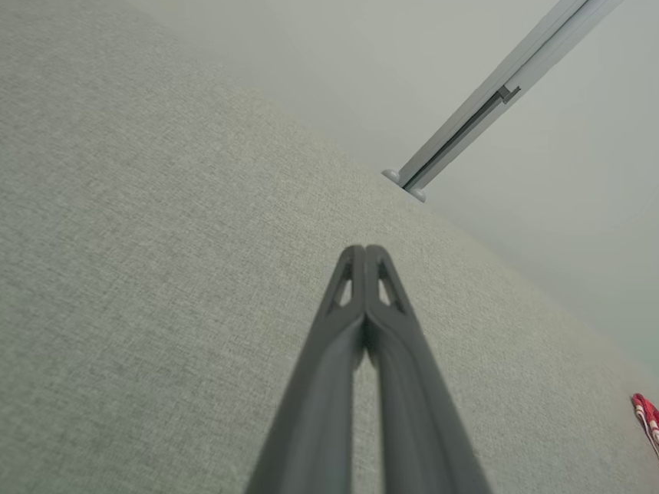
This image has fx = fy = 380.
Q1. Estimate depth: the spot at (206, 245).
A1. 23.6 cm

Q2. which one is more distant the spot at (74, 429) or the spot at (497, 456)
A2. The spot at (497, 456)

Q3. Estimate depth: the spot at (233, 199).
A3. 26.9 cm

